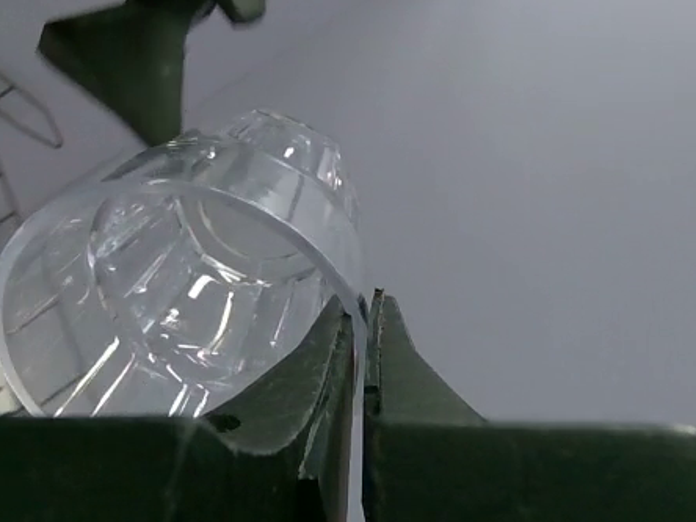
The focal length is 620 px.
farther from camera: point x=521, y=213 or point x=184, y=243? point x=521, y=213
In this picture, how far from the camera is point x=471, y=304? 64.6 cm
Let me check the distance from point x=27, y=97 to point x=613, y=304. 70.3 cm
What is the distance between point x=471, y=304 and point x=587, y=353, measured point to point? 12.5 cm
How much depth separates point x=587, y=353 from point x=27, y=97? 15.0 cm
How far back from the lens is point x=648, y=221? 61.7 cm
